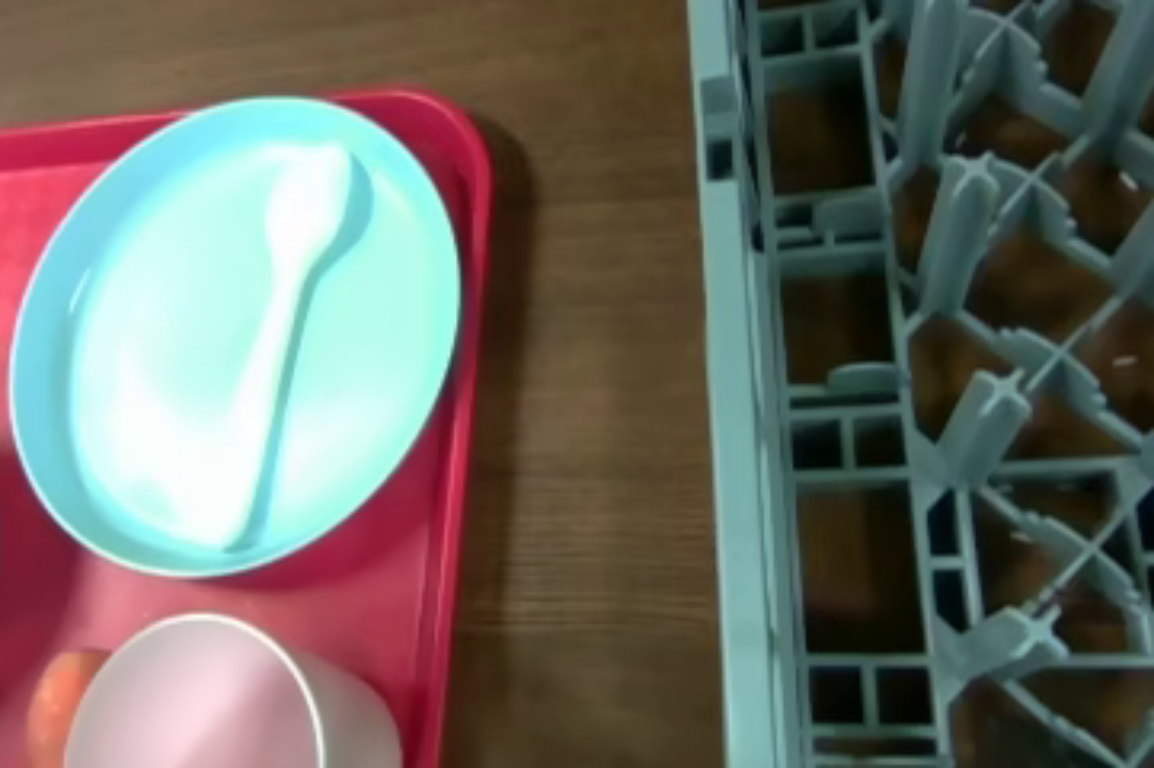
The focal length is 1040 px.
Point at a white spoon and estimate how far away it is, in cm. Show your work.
Pixel: (318, 180)
Endpoints: (201, 542), (326, 146)
Apparent size = √((326 - 201)² + (542 - 146)²) = 415 px
Actual size ≈ 15.5 cm
Distance = focal length × actual size / apparent size = 1040 × 15.5 / 415 = 38.8 cm
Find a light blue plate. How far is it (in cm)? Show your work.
Pixel: (151, 273)
Endpoints: (55, 515), (412, 158)
Apparent size = √((412 - 55)² + (515 - 158)²) = 505 px
Actual size ≈ 18.5 cm
Distance = focal length × actual size / apparent size = 1040 × 18.5 / 505 = 38.1 cm
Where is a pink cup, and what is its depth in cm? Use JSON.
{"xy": [231, 756], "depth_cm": 32.5}
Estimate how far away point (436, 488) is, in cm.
35.0
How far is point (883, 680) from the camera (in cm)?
28.1
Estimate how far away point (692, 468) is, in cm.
32.9
